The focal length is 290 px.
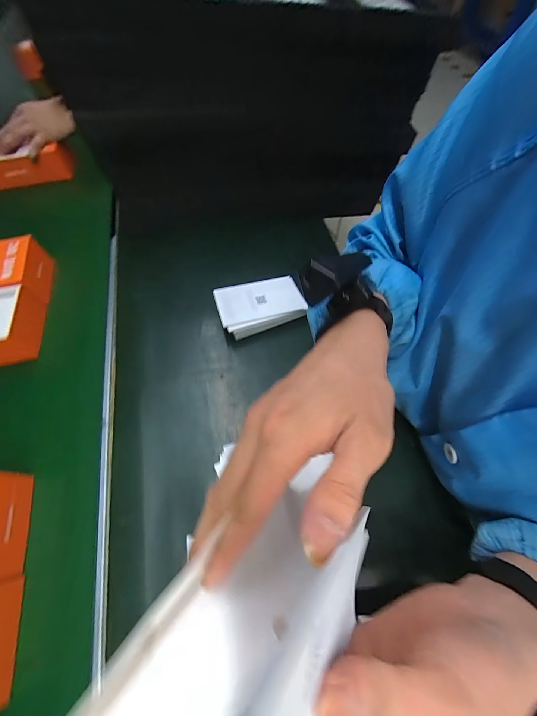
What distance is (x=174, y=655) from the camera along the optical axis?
0.468ft

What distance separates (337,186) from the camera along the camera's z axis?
0.537 meters

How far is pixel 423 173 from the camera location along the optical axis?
0.248 m

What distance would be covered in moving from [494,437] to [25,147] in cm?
91.0

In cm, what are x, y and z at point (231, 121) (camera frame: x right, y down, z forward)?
(-5.2, -33.3, 41.3)

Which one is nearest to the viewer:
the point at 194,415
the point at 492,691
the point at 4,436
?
the point at 492,691

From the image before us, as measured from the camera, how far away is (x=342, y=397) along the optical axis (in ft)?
0.520

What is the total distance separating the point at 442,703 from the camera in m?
0.120

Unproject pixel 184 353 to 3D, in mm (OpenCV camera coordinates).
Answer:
(-122, -6, 425)

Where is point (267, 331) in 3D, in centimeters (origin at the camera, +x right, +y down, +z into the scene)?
(-0.1, -4.1, 44.8)

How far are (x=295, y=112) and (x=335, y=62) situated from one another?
0.241ft

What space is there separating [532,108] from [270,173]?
407 millimetres

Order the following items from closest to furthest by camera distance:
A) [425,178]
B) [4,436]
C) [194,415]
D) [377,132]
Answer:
[425,178] → [194,415] → [377,132] → [4,436]

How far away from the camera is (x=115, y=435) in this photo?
1.305ft

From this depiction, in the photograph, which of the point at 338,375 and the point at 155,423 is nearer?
the point at 338,375

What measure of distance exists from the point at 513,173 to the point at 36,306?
55.8cm

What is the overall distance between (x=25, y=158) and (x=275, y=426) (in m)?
0.792

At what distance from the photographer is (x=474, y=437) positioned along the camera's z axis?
0.807ft

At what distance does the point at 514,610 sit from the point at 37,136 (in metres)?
0.945

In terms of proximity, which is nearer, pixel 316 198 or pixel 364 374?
pixel 364 374

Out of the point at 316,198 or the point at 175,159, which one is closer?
the point at 175,159

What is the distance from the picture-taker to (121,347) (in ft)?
1.386

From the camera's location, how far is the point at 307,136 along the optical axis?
0.470 metres
